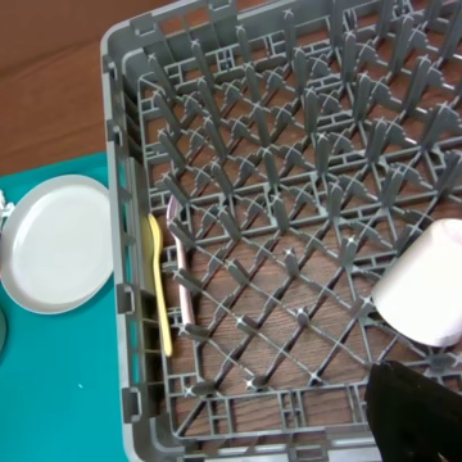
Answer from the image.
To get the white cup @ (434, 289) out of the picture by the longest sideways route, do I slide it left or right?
left

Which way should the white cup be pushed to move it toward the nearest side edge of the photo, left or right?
right

